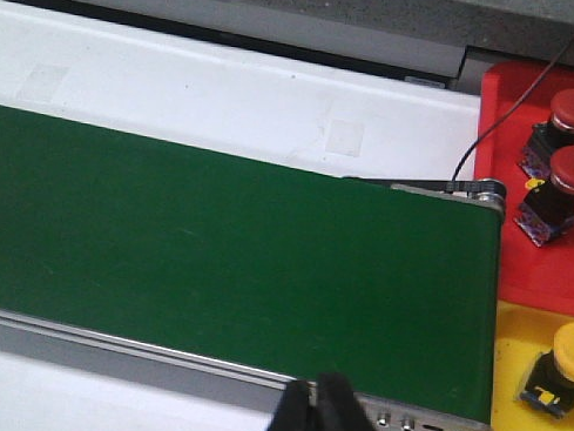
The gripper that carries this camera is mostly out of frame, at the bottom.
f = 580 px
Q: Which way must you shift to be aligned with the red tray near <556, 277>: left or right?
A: Right.
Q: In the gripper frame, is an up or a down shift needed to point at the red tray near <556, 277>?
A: Down.
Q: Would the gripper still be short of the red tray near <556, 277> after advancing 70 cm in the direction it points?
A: No.
